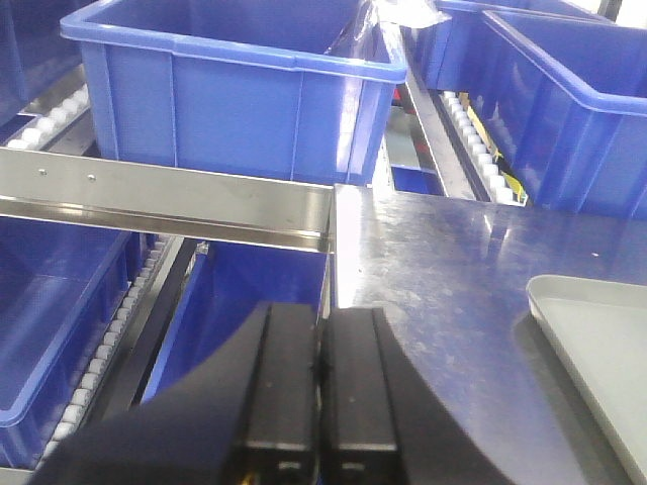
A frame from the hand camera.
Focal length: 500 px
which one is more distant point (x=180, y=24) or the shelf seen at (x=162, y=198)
I'd go with point (x=180, y=24).
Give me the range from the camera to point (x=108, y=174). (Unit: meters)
0.585 meters from the camera.
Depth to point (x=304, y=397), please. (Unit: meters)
It's roughly 0.085 meters from the lens.
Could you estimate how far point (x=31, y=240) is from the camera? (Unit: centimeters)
Somewhere near 118.3 centimeters.
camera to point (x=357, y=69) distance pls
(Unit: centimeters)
Close to 50.3 centimeters.
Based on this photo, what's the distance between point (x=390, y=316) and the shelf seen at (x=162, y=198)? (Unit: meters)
The distance is about 0.350 meters.
